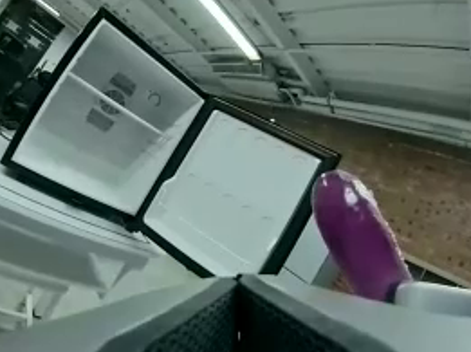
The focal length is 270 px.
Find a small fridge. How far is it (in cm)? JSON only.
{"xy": [125, 139], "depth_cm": 92.9}
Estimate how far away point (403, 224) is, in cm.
235.9
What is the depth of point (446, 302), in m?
0.12
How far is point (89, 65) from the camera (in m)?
0.80
